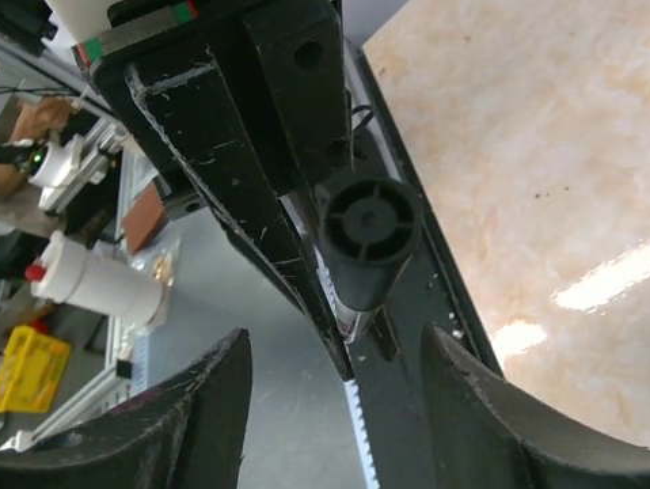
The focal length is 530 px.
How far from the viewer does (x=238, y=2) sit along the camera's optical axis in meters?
0.129

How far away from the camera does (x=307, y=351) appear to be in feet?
1.817

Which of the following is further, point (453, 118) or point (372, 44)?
point (372, 44)

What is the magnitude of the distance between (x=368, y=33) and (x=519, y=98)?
332 mm

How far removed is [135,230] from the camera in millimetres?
978

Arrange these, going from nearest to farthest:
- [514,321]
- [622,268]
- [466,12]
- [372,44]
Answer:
[622,268] → [514,321] → [466,12] → [372,44]

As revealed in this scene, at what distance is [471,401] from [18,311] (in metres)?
3.697

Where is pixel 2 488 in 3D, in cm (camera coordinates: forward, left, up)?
(4.5, 2.7, -2.1)

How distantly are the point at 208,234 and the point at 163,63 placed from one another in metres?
0.696

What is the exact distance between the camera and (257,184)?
0.154 meters

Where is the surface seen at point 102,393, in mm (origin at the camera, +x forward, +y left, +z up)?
(825, 343, -230)

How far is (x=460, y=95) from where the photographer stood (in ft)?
1.814

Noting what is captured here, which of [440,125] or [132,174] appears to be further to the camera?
[132,174]

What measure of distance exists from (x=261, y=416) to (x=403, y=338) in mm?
192

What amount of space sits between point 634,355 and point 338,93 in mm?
303

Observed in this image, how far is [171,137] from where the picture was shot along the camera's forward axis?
0.446ft

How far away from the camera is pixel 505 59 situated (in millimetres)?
529

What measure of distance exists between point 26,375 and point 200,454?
3.339 metres

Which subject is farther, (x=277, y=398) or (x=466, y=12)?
(x=466, y=12)

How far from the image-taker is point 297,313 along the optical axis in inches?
23.20

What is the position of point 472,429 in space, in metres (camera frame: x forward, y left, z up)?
(0.089, -0.025, -0.032)

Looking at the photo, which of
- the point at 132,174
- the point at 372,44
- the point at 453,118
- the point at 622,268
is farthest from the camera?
the point at 132,174

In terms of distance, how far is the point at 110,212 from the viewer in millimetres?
1532
